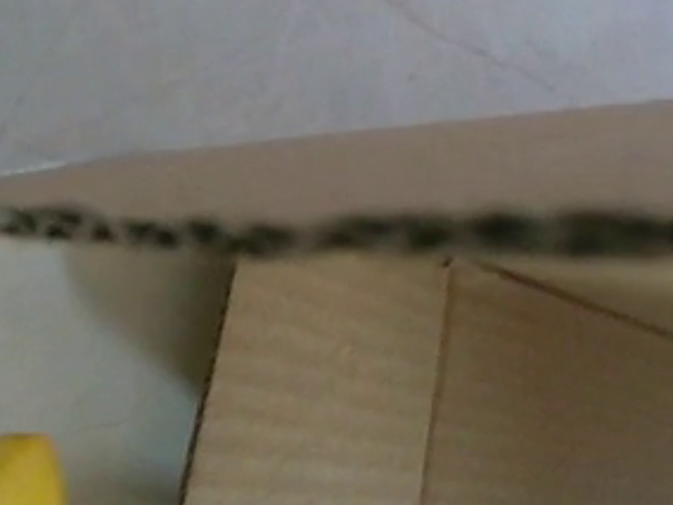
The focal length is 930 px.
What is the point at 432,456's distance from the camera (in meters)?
0.152

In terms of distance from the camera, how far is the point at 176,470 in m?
0.120

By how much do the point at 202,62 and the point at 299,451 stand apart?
0.055 metres

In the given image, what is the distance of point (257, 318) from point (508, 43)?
3.15 inches

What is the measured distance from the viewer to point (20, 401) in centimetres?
10.6

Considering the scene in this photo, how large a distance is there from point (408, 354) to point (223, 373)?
0.036m

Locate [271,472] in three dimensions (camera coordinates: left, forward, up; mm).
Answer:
(8, 129, -29)

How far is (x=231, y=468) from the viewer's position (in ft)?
0.409

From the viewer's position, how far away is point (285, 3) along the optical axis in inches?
5.27

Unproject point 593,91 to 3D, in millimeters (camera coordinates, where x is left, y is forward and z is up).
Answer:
(-55, 196, 35)

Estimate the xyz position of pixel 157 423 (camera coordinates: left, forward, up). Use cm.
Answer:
(2.2, 11.8, -2.0)

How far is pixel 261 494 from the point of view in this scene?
128 mm

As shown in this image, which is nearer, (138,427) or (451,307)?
(138,427)

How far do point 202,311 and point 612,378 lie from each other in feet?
0.324

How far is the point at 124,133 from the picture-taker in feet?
0.377

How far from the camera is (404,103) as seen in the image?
0.498ft

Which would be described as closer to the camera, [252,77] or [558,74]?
[252,77]

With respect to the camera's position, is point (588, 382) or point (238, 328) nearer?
point (238, 328)

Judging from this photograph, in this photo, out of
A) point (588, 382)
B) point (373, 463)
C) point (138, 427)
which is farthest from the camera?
point (588, 382)

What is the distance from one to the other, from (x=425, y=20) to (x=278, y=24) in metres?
0.034

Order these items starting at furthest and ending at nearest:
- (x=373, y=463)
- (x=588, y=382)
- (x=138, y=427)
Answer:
(x=588, y=382) → (x=373, y=463) → (x=138, y=427)

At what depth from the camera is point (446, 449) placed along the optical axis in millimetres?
155

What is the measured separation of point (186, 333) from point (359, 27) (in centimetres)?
5.6
